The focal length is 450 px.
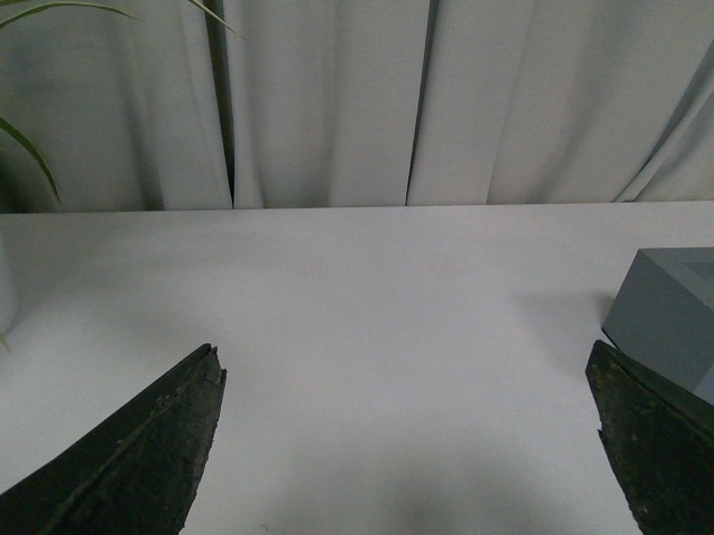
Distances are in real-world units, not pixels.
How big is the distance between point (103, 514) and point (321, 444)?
0.23m

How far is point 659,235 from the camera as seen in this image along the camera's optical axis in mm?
528

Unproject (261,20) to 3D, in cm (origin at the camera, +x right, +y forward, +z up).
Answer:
(-9.0, 42.0, 24.1)

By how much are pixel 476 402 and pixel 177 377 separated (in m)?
0.27

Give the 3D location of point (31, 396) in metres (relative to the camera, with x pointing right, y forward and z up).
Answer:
(-0.224, 0.304, -0.084)

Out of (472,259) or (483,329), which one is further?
(472,259)

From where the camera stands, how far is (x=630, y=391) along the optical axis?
0.269 ft

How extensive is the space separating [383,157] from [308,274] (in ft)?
0.57

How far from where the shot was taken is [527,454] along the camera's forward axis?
0.28 metres

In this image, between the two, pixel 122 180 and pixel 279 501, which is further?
pixel 122 180

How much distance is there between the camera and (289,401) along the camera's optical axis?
309mm

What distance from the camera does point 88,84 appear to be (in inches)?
17.28

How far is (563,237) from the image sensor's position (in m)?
0.52

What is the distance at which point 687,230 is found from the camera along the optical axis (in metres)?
0.54

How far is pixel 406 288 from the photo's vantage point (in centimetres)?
42.7

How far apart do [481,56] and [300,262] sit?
0.28m
